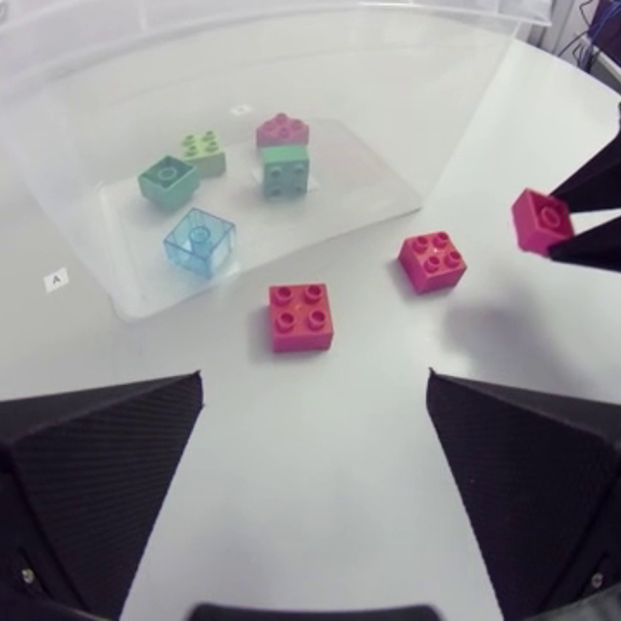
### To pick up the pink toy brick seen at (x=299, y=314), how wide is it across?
approx. 30 mm

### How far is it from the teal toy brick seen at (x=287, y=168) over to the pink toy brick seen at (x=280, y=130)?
approx. 26 mm

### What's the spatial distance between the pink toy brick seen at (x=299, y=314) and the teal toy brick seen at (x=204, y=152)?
approx. 98 mm

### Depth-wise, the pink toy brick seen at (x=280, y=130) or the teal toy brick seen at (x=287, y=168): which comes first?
the pink toy brick

